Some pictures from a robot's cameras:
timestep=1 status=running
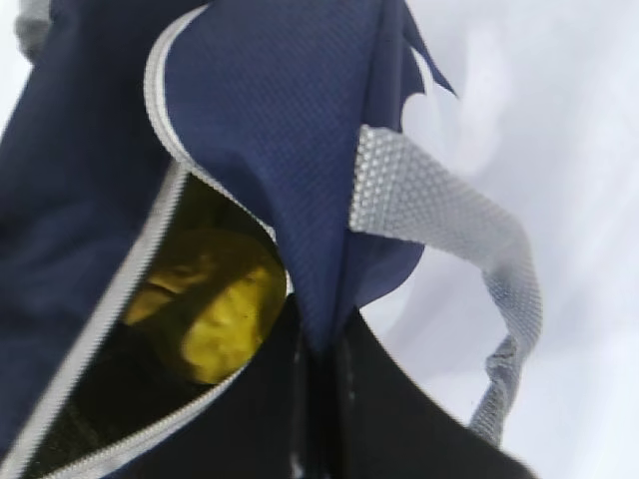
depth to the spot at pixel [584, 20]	0.35 metres
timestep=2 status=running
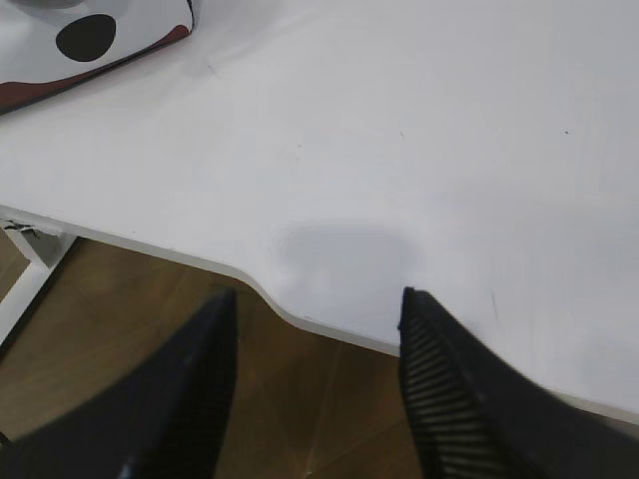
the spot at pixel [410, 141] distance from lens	0.44 metres
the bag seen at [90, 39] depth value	0.43 metres
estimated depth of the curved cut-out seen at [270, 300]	0.34 metres
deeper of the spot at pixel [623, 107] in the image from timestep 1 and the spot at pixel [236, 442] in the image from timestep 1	the spot at pixel [623, 107] in the image from timestep 1
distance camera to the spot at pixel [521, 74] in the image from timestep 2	0.50 metres
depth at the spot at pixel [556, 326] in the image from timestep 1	0.34 metres
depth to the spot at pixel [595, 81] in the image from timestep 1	0.35 metres
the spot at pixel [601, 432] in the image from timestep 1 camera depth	0.34 metres
